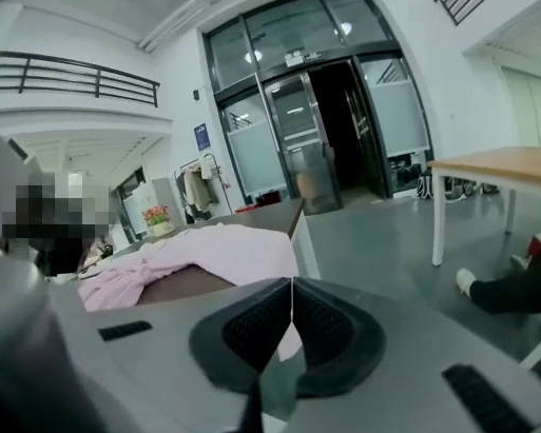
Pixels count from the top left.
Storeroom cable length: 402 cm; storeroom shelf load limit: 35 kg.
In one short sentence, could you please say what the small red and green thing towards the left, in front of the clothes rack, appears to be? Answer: It appears to be a bunch of flowers with green leaves.
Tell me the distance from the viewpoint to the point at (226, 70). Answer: 2.416m
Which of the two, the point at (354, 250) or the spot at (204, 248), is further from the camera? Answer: the point at (354, 250)
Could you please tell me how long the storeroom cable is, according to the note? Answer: 402 cm
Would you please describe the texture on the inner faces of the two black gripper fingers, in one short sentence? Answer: The inner faces have a fine, grid-like texture.
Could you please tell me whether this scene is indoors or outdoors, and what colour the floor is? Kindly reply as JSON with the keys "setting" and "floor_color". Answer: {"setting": "indoors", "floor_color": "gray"}
